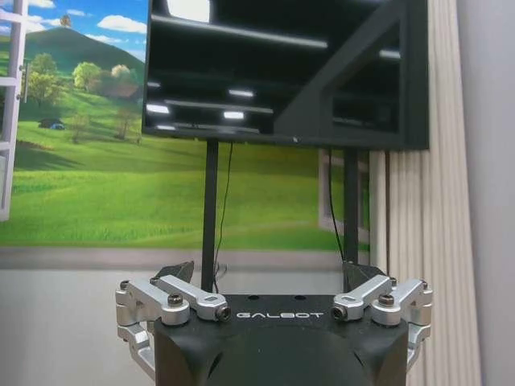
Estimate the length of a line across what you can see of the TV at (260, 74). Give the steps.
Real span ≈ 93.8 cm
Opposite edges: (146, 74), (427, 74)
Apparent span = 427 − 146 = 281 px
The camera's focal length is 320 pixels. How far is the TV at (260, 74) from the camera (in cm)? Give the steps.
Distance from the camera = focal length × real span / apparent span = 320 × 93.8 / 281 = 106.8 cm
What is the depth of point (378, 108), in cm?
105.8
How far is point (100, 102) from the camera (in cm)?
120.0
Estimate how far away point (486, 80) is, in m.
1.14
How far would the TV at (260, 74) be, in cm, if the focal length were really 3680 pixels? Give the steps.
Distance from the camera = focal length × real span / apparent span = 3680 × 93.8 / 281 = 1228.4 cm
